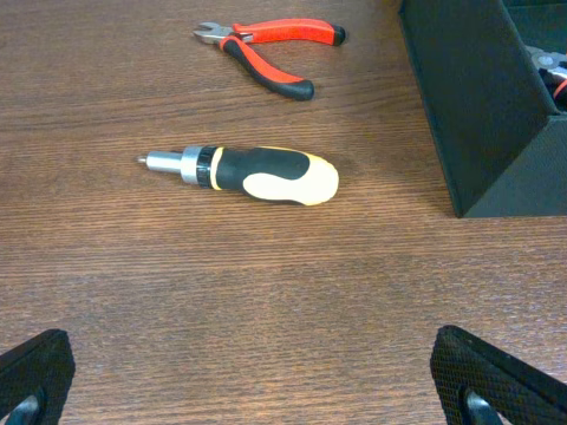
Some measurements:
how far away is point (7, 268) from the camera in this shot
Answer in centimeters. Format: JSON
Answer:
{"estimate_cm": 20}
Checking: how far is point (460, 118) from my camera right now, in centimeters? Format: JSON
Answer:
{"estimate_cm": 22}
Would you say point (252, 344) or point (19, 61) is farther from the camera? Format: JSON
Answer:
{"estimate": "point (19, 61)"}
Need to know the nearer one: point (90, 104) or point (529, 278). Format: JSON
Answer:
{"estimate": "point (529, 278)"}
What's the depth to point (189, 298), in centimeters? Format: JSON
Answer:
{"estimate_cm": 20}
